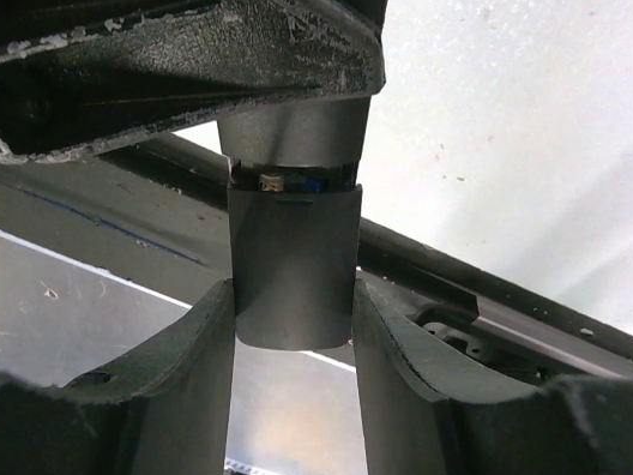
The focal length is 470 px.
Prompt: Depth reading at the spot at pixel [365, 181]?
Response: Approx. 0.286 meters.

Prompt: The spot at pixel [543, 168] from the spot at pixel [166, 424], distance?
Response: Approx. 0.255 meters.

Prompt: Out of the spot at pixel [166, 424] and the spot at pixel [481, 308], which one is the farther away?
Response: The spot at pixel [481, 308].

